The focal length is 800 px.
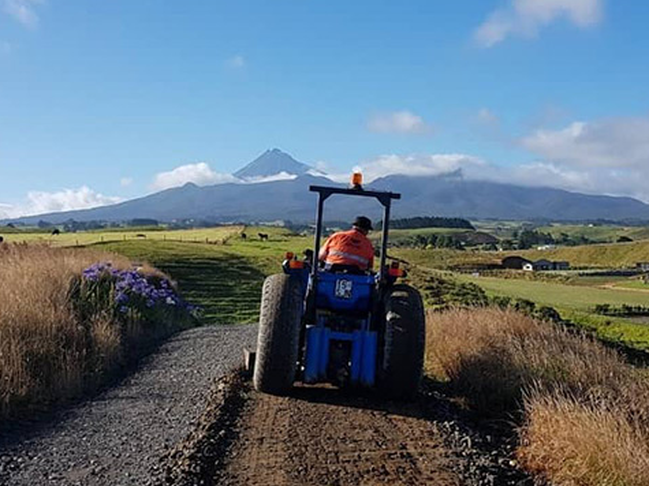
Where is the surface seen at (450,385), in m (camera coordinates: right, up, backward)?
(1.87, -2.12, -11.90)

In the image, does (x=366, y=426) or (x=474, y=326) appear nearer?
(x=366, y=426)

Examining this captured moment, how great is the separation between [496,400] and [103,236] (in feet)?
221

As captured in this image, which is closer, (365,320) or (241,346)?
(365,320)

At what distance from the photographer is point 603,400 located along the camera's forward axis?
27.0ft

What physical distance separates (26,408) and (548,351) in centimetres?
719

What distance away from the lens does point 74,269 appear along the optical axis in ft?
63.4

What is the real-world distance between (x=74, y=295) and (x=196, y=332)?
11.4ft

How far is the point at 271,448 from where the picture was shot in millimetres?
7710

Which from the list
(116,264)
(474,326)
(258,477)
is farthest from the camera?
(116,264)

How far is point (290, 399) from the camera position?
994cm

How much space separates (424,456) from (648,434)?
204cm

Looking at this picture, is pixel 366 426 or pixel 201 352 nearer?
pixel 366 426

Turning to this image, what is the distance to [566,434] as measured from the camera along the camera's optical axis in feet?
24.3

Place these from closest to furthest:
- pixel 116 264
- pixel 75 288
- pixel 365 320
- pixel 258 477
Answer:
pixel 258 477
pixel 365 320
pixel 75 288
pixel 116 264

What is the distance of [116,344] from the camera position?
13.7m

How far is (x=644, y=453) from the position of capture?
21.6ft

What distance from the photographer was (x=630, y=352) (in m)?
40.1

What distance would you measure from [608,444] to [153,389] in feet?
20.9

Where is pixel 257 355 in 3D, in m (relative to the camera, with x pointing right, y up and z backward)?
(-0.85, -1.44, -10.20)

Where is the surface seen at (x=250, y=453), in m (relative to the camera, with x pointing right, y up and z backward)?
(-0.69, -1.97, -7.48)

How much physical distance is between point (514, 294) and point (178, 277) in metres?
32.4

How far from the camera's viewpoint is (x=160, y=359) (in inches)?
560
